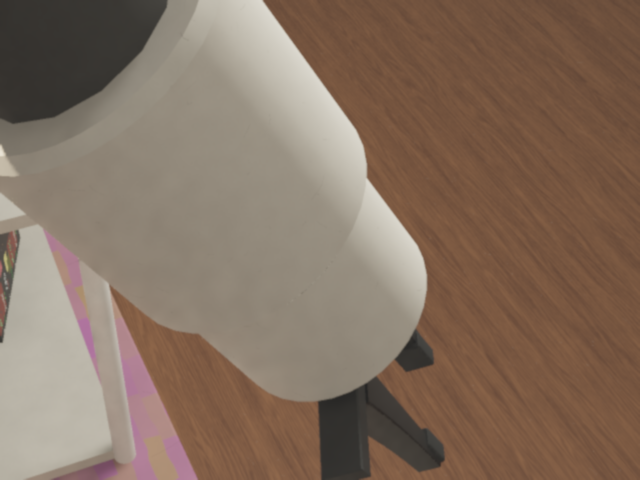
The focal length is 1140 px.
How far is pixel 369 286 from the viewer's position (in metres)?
0.304

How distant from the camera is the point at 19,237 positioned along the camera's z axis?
38.89 inches

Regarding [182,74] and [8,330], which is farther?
[8,330]

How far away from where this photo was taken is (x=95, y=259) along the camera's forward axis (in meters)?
0.266

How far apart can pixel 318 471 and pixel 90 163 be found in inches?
69.44

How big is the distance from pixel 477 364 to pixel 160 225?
6.293 ft

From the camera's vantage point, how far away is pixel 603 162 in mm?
2559

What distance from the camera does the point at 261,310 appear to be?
0.280 metres

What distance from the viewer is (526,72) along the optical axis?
2.806 metres

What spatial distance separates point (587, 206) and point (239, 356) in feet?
7.291

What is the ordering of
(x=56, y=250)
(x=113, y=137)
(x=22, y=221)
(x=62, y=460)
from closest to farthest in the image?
(x=113, y=137), (x=22, y=221), (x=62, y=460), (x=56, y=250)

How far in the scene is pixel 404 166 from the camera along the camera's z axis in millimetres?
2538

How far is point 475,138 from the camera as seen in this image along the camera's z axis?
2614 mm

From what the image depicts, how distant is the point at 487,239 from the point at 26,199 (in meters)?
2.163

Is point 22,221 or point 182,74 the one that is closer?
point 182,74

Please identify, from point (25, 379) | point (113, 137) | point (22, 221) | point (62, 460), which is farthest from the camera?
point (25, 379)

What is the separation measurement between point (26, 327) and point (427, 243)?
151.4cm

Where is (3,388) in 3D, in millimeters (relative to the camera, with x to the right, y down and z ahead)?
(-242, 113, 872)

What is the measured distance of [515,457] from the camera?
1974mm

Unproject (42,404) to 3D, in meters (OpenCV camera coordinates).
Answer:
(-0.209, 0.124, 0.862)

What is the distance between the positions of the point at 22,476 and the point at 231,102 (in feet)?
2.088

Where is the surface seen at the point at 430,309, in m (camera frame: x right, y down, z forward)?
(0.215, 0.135, 2.224)

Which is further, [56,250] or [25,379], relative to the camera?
[56,250]
